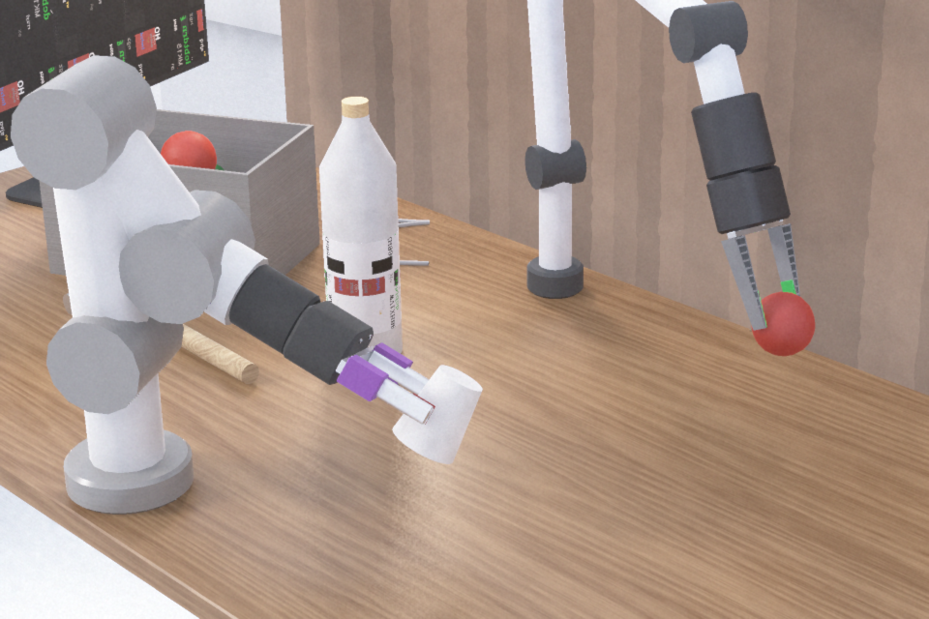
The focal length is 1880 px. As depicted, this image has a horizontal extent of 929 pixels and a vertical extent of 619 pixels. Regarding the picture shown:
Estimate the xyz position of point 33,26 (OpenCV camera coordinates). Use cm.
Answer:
(-59.6, -39.1, 259.6)

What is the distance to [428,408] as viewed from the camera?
1.774 metres

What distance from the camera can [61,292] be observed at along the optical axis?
95.14 inches

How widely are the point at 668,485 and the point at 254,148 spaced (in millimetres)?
863

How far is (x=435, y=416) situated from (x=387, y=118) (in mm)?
1287

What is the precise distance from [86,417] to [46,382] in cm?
29.1

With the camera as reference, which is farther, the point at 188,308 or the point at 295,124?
the point at 295,124

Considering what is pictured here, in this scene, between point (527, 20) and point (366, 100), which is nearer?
point (366, 100)

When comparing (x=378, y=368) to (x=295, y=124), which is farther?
(x=295, y=124)

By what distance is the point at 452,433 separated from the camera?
179.8cm

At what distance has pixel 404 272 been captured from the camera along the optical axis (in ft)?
8.063

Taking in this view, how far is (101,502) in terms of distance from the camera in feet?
6.209

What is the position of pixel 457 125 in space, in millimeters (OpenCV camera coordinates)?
(-11, -283, 2887)

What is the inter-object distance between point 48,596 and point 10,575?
0.355ft

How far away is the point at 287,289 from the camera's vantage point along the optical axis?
182.1cm

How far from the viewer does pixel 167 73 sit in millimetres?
2877

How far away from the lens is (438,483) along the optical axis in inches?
76.66

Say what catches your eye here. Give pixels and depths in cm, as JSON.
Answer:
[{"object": "bottle", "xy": [362, 225], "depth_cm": 213.2}]
